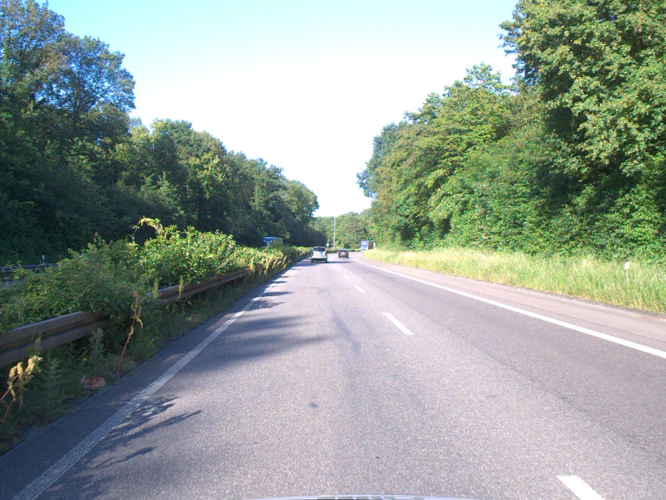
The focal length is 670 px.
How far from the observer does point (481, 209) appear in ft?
158

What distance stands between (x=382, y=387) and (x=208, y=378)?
82.9 inches

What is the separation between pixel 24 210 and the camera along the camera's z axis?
4734 centimetres

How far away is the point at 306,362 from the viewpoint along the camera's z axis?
9.12 m

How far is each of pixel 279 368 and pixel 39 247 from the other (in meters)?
43.1

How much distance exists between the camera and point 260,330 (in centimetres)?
1268

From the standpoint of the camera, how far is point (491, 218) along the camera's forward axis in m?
46.7

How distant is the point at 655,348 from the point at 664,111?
52.3ft

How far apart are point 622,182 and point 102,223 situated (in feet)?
165

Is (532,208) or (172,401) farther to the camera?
(532,208)

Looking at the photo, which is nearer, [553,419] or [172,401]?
[553,419]

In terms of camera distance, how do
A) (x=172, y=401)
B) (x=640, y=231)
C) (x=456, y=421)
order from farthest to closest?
(x=640, y=231) > (x=172, y=401) > (x=456, y=421)

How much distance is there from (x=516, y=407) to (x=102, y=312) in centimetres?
512

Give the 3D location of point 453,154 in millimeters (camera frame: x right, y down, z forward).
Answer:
(10856, -8197, 60495)

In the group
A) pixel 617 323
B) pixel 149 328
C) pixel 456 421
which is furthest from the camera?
pixel 617 323

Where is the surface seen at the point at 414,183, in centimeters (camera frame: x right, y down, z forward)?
(766, -593, 6329)

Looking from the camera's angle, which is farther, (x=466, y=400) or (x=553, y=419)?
(x=466, y=400)

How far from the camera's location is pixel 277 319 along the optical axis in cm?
1455

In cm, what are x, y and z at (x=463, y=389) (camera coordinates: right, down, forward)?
(144, 146, 740)

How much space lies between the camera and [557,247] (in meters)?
33.6

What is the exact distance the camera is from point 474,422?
19.7ft

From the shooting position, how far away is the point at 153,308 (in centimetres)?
1149

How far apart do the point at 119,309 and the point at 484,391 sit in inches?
184
